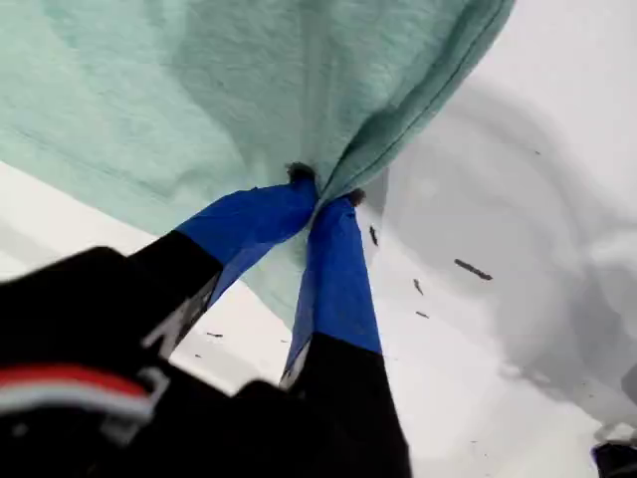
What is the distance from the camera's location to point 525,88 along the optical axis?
13.6 centimetres

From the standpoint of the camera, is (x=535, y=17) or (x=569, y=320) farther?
(x=569, y=320)

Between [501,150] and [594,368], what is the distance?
10.6 centimetres

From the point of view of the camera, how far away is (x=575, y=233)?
0.159m

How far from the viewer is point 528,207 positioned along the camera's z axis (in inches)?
6.24

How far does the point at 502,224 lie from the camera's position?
0.543ft

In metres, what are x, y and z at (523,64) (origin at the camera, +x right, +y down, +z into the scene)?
(0.056, -0.047, 0.132)

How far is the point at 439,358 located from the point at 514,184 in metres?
0.097

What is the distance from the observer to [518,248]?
0.170 m

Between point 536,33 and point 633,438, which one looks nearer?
point 536,33

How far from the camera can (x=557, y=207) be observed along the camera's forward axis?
15.5 centimetres

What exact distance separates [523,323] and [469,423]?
0.268ft

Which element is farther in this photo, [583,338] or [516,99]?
[583,338]

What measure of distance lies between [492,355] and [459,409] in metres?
0.048

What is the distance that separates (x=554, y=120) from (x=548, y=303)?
7.3 cm

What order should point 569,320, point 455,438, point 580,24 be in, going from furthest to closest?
point 455,438, point 569,320, point 580,24

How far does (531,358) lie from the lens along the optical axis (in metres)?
0.202

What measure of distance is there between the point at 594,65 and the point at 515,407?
15.9 cm

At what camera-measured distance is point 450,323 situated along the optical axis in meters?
0.204

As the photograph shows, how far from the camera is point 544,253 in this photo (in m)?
0.168

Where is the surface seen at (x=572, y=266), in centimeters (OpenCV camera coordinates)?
(8.8, 0.9, 16.8)

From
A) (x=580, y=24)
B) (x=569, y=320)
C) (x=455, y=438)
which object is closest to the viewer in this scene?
(x=580, y=24)

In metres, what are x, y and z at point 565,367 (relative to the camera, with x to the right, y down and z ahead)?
(0.102, 0.052, 0.200)
